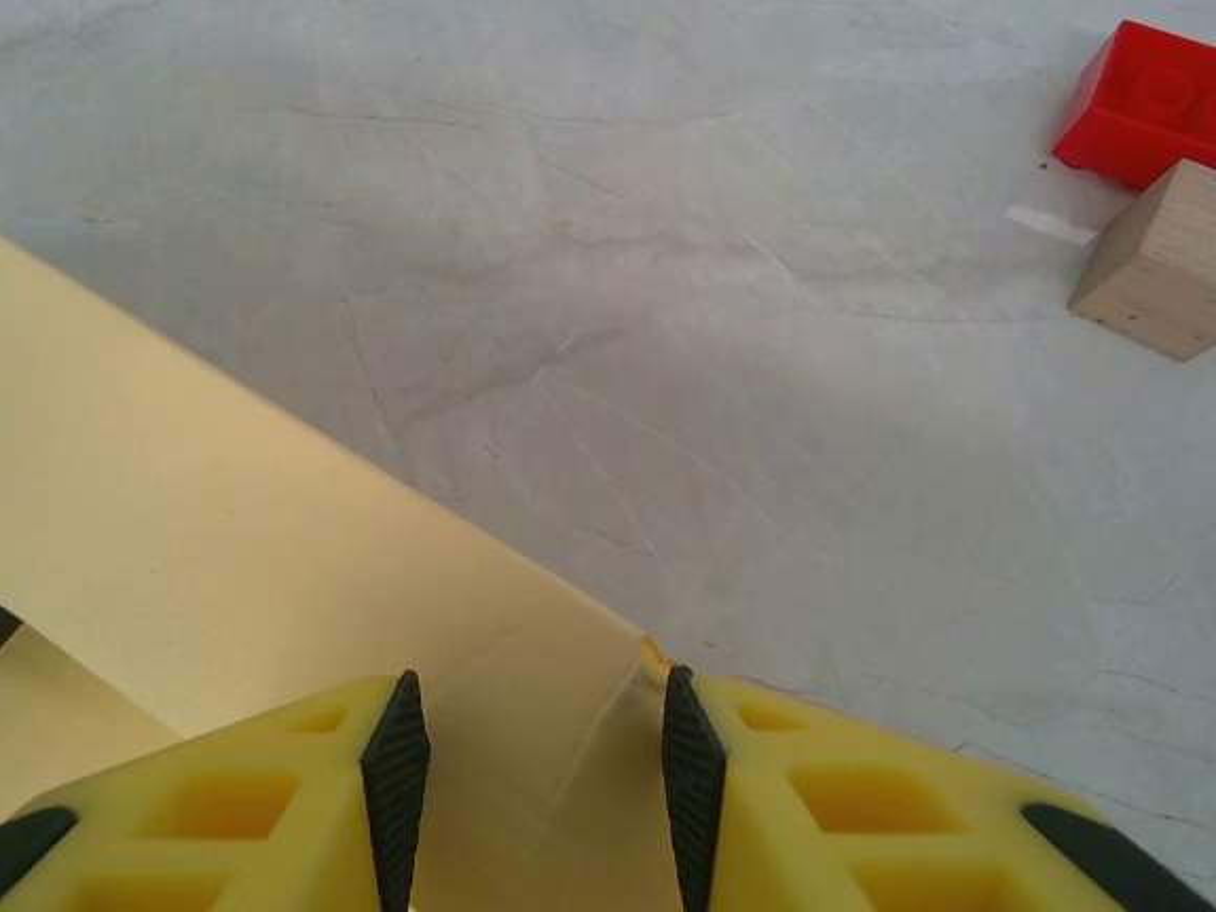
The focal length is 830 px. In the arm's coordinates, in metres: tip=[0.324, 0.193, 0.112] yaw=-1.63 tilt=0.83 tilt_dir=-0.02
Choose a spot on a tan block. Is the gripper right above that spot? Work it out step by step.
Tan block: pixel (1147, 282)
Spot straight below the gripper: (544, 721)
Error right in the image: about 0.138 m
Error up in the image: about 0.095 m
Image right, in the arm's axes = (cos(yaw), sin(yaw)) = (cos(-1.63), sin(-1.63)) = (-0.059, -0.998)
Image up, in the arm's axes = (-sin(yaw), cos(yaw)) = (0.998, -0.059)
Move = error right * image right + error up * image up = 0.138 * (-0.059, -0.998) + 0.095 * (0.998, -0.059) = (0.087, -0.143) m
Target = tip + move = (0.324, 0.193) + (0.087, -0.143) = (0.411, 0.050) m
Distance to move = sqrt(0.087^2 + (-0.143)^2) = 0.167 m
Lined up (within 0.02 m)? 0.167 >= 0.02, so no
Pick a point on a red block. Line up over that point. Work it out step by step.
Red block: pixel (1143, 106)
Spot straight below the gripper: (544, 721)
Error right in the image: about 0.149 m
Error up in the image: about 0.144 m
Image right, in the arm's axes = (cos(yaw), sin(yaw)) = (cos(-1.63), sin(-1.63)) = (-0.059, -0.998)
Image up, in the arm's axes = (-sin(yaw), cos(yaw)) = (0.998, -0.059)
Move = error right * image right + error up * image up = 0.149 * (-0.059, -0.998) + 0.144 * (0.998, -0.059) = (0.135, -0.157) m
Target = tip + move = (0.324, 0.193) + (0.135, -0.157) = (0.459, 0.036) m
Distance to move = sqrt(0.135^2 + (-0.157)^2) = 0.207 m
Lined up already (within 0.02 m)? 0.207 >= 0.02, so no
